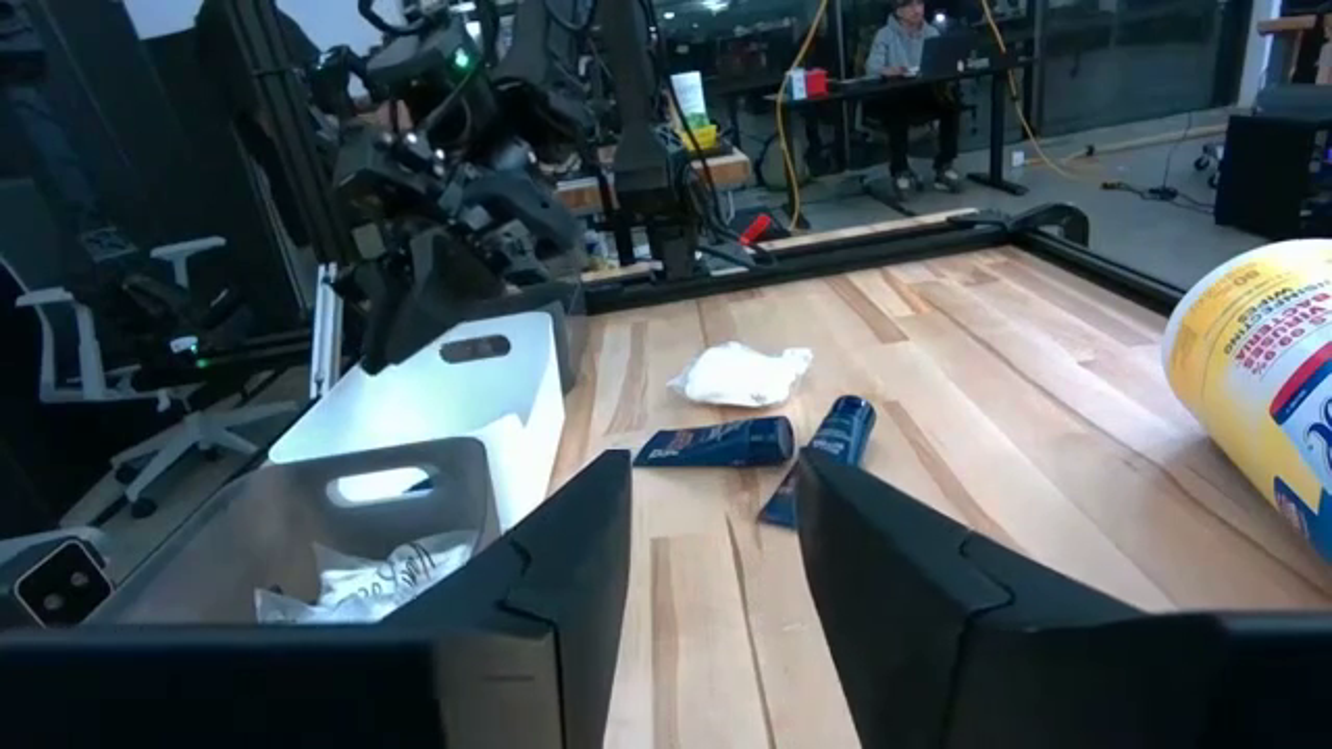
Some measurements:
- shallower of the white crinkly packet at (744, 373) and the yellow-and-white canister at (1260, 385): the yellow-and-white canister
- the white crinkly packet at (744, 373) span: 8.7 centimetres
